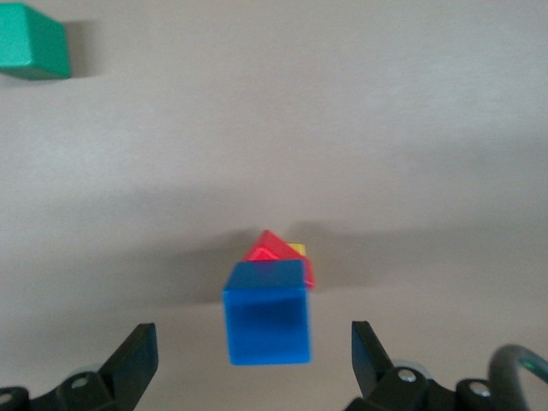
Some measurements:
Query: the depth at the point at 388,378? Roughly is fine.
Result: approximately 10 cm
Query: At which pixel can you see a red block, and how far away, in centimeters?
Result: 276,252, 24 cm
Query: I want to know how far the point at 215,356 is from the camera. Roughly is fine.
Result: approximately 37 cm
